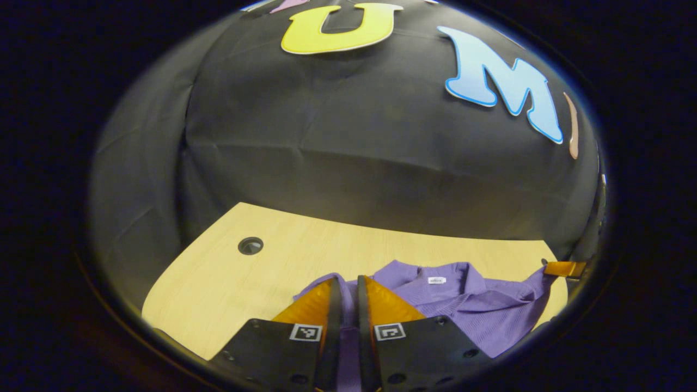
3D distance between the spot at x=447, y=220 and the spot at x=376, y=276: 10 inches
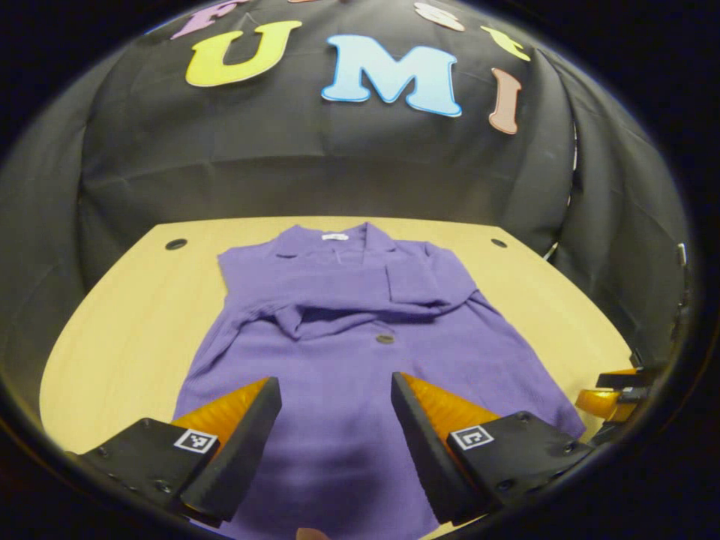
3D distance between the spot at x=169, y=229 and the spot at x=212, y=185: 7 inches
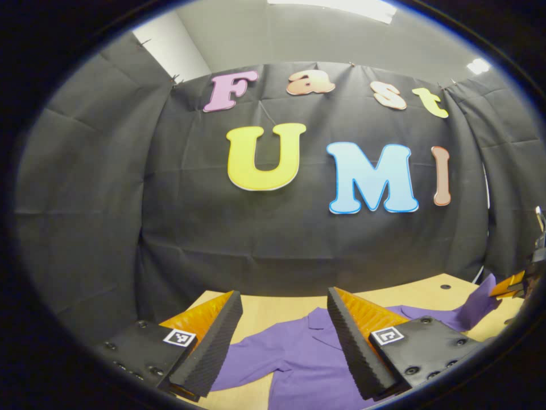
3D distance between the spot at x=201, y=141 and the spot at x=318, y=148: 11 inches
